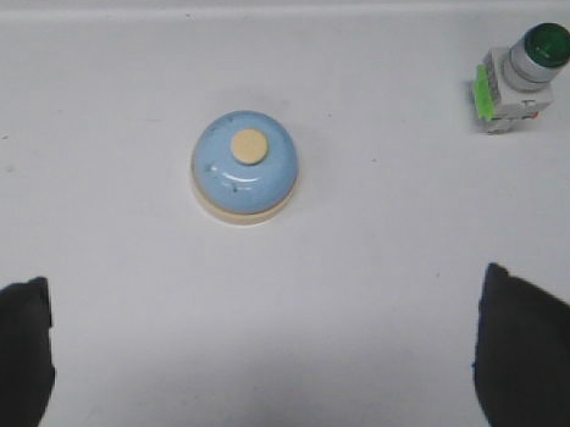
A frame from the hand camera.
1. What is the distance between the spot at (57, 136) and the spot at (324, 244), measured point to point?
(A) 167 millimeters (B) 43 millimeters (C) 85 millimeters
(A)
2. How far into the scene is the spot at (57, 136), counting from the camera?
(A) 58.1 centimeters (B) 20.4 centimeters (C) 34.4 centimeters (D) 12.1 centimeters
(C)
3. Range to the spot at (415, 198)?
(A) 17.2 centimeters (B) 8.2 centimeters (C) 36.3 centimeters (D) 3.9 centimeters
(C)
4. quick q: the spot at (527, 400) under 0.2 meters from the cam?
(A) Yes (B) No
(A)
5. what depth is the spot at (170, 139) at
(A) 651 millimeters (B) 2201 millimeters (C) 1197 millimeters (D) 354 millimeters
(D)
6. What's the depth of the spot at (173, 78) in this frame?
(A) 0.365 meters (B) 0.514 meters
(A)
